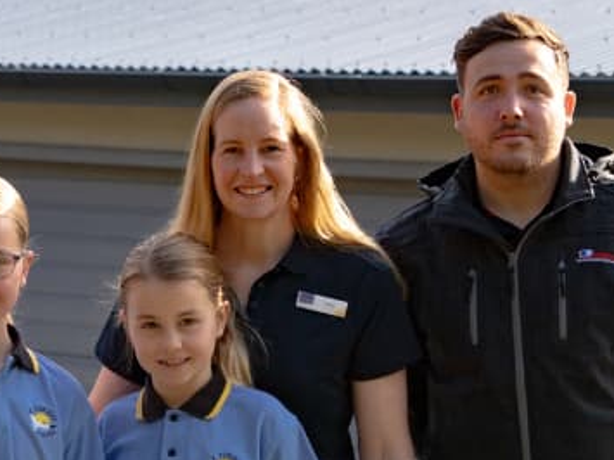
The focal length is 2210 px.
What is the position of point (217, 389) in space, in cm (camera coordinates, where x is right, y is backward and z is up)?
(-16, -405, -29)

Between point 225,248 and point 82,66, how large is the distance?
262 inches

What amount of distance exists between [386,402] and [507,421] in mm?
288

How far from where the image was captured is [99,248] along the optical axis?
38.0 ft

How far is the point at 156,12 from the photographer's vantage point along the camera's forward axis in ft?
41.3

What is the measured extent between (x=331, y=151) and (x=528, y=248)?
6.37 metres

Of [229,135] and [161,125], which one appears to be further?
[161,125]

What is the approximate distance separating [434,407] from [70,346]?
7634 mm

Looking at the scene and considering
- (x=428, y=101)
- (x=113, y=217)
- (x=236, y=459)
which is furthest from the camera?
(x=113, y=217)

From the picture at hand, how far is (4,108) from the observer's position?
38.7 feet

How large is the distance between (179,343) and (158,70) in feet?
21.5

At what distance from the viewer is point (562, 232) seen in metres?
4.32

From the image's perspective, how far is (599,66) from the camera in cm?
937

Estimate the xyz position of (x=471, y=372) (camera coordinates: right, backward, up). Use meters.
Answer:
(0.32, -4.28, -0.28)

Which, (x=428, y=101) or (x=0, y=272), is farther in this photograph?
(x=428, y=101)

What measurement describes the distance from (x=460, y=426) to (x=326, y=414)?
1.04 feet

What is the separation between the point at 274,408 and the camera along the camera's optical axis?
4040 mm

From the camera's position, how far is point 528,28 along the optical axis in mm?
4307

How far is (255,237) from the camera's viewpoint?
420cm

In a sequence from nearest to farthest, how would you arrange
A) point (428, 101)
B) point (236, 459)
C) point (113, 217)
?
1. point (236, 459)
2. point (428, 101)
3. point (113, 217)

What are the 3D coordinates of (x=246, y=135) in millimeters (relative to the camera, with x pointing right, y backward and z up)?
(-113, -4126, 175)

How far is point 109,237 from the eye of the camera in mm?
11562

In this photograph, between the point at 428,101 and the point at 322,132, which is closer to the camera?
the point at 322,132
